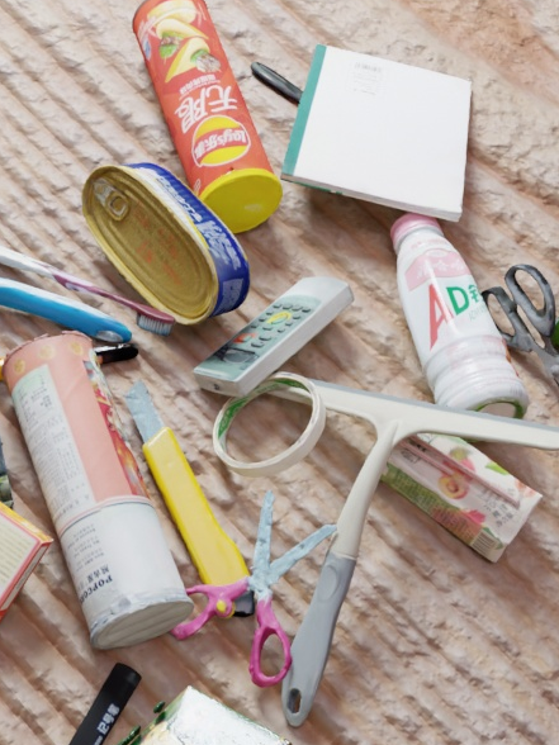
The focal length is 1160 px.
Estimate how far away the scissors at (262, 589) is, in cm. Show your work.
Opposite edges: (334, 525), (251, 680)
Real size parallel to the image plane ≈ 11.7 cm
Size in the image = √((334 - 251)² + (680 - 525)²) = 176 px
Distance from the camera = focal length · real size / size in the image = 1160 · 11.7 / 176 = 77.1 cm
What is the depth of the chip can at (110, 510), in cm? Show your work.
Opposite edges: (46, 336), (146, 642)
Real size parallel to the image plane ≈ 22.0 cm
Size in the image = √((146 - 46)² + (642 - 336)²) = 322 px
Distance from the camera = focal length · real size / size in the image = 1160 · 22.0 / 322 = 79.3 cm
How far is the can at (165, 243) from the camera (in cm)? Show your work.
Opposite edges: (94, 169), (231, 311)
Real size parallel to the image plane ≈ 15.1 cm
Size in the image = √((231 - 94)² + (311 - 169)²) = 197 px
Distance from the camera = focal length · real size / size in the image = 1160 · 15.1 / 197 = 88.9 cm
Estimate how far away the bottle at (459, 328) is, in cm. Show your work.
Opposite edges: (410, 212), (498, 416)
Real size parallel to the image plane ≈ 17.3 cm
Size in the image = √((498 - 410)² + (416 - 212)²) = 222 px
Distance from the camera = focal length · real size / size in the image = 1160 · 17.3 / 222 = 90.4 cm
